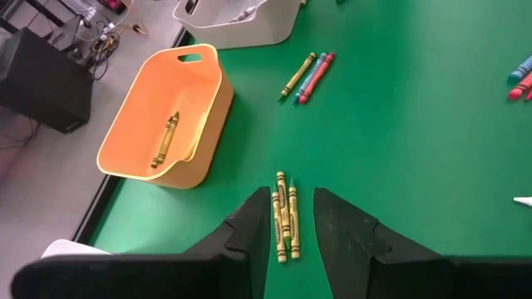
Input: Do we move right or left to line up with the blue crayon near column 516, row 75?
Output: Right for the blue crayon near column 516, row 75.
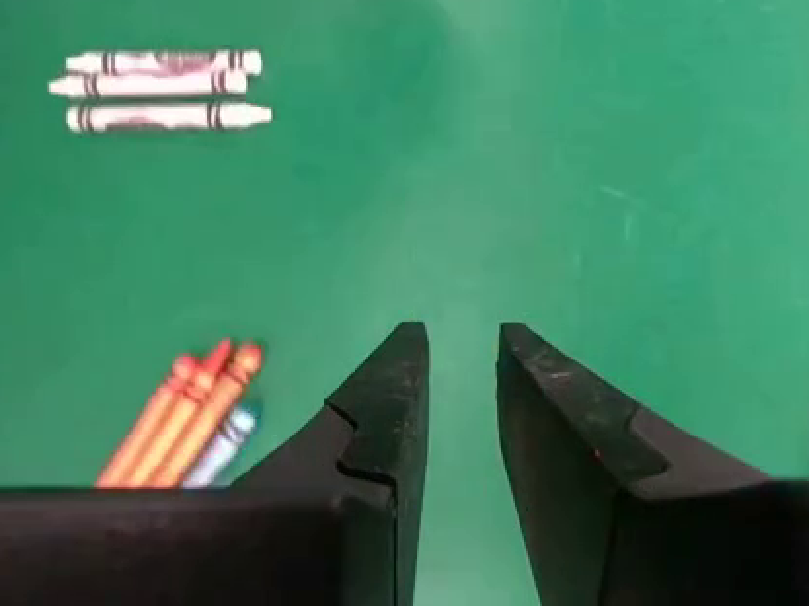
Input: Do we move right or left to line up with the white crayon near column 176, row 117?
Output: Left for the white crayon near column 176, row 117.
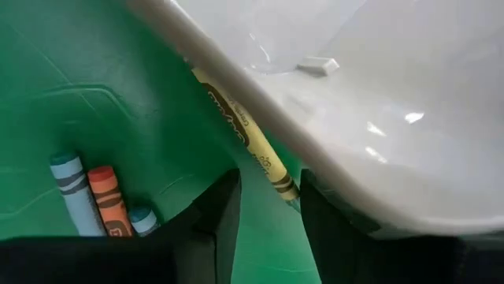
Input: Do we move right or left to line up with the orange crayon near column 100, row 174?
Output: Left for the orange crayon near column 100, row 174.
